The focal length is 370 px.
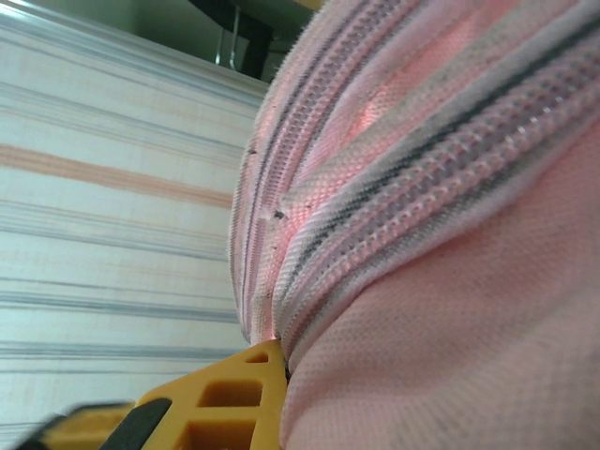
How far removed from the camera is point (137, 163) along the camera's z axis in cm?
66.7

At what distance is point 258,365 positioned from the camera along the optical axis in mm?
75

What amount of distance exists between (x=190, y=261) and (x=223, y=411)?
660mm

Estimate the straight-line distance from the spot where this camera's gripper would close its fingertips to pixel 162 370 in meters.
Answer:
0.637

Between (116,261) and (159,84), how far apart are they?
0.335 meters

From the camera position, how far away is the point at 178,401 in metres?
0.062

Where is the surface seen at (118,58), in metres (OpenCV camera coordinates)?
(-0.331, -0.299, 0.655)

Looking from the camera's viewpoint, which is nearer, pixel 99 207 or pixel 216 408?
pixel 216 408

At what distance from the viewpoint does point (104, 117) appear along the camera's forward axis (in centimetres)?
64.2

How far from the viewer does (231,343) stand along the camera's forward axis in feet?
2.296

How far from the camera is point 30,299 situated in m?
0.572

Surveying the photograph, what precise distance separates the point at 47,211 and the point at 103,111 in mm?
197

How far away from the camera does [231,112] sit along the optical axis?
2.462 feet

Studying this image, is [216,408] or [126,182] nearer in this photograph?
[216,408]

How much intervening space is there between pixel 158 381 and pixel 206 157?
419mm

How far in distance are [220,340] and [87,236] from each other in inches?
11.80

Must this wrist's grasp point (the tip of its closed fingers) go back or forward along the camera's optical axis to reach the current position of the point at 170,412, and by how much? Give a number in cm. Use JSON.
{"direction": "back", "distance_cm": 3.4}

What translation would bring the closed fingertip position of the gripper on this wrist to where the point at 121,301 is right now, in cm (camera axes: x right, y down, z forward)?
(-31.2, 9.8, 53.4)

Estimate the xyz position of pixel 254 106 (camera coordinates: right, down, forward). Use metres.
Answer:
(-0.098, -0.243, 0.758)

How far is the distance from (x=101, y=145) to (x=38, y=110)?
4.06 inches

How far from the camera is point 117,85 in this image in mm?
653

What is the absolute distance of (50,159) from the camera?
0.600 meters

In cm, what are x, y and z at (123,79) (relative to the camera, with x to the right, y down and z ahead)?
(-32.3, -26.2, 65.7)

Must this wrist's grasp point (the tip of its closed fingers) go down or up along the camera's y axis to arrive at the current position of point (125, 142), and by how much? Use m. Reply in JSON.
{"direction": "up", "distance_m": 0.183}
